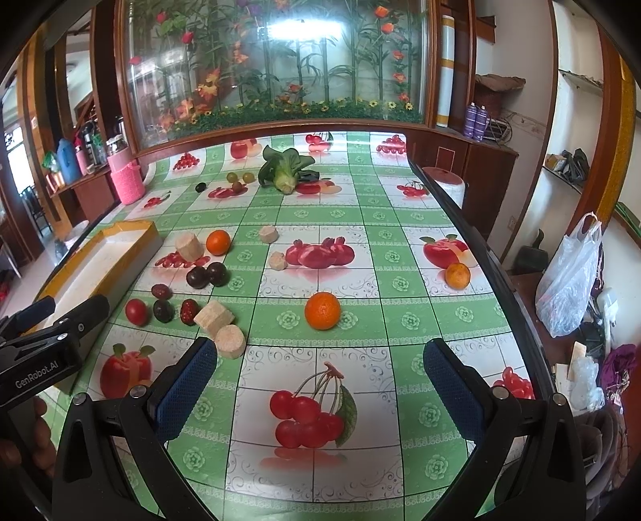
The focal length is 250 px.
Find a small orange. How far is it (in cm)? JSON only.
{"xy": [219, 241], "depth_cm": 30.4}
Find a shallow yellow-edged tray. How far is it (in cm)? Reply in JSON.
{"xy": [114, 266], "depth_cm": 23.9}
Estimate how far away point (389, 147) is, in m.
0.557
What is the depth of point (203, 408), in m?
0.171
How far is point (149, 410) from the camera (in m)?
0.054
